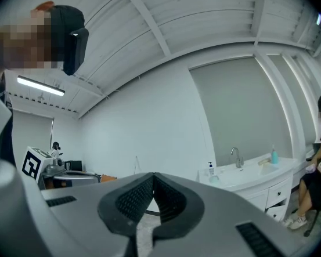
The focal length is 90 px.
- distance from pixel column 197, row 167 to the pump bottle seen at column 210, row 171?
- I'd say 24 centimeters.
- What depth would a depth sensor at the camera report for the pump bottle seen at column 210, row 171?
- Depth: 84 centimeters.
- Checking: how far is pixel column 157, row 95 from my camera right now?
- 150 centimeters, roughly.
